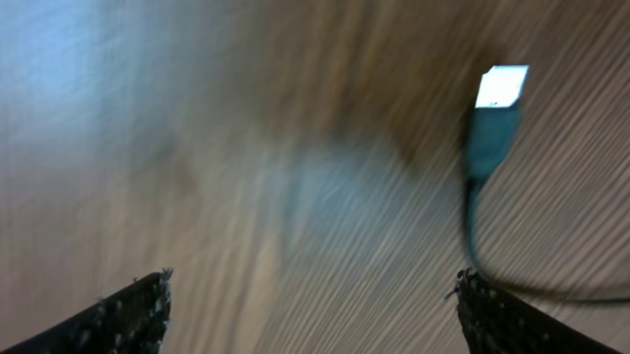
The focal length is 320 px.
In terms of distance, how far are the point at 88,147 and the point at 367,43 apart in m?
0.112

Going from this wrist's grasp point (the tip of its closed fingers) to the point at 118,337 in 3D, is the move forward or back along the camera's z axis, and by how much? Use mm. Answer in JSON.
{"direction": "back", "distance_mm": 20}

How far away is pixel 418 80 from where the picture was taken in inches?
4.61

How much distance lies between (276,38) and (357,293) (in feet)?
0.410

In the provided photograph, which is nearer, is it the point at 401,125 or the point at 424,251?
the point at 401,125

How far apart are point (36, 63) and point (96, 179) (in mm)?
45

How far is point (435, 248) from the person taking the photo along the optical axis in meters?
0.153

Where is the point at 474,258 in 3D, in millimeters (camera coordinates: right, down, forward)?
(78, 40, 157)

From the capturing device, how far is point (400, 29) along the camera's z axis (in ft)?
0.359

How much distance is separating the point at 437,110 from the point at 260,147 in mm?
70

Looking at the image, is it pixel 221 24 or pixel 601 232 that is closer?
pixel 221 24

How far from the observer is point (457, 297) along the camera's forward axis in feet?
0.553

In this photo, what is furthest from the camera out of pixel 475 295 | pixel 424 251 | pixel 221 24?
pixel 424 251

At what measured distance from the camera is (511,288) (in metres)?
0.167

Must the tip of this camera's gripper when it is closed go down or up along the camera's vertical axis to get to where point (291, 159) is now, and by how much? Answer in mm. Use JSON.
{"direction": "up", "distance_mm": 41}

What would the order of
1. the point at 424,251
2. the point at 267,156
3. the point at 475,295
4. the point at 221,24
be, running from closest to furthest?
1. the point at 475,295
2. the point at 221,24
3. the point at 267,156
4. the point at 424,251

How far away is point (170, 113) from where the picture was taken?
0.118 meters

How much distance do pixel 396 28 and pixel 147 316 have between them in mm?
117

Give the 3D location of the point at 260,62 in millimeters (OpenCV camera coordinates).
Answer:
(-19, -40, 112)

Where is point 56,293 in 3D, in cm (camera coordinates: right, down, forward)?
(-12.6, 5.6, 15.3)

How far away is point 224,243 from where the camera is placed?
145 millimetres

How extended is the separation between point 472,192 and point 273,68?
0.099 metres

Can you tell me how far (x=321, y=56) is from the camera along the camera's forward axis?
0.112 metres

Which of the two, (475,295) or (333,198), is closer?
(475,295)

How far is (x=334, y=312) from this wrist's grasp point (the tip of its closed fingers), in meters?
0.083

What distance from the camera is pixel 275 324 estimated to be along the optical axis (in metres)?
0.170

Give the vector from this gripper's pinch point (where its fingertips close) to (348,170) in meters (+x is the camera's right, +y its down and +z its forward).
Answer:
(0.015, -0.037, 0.037)
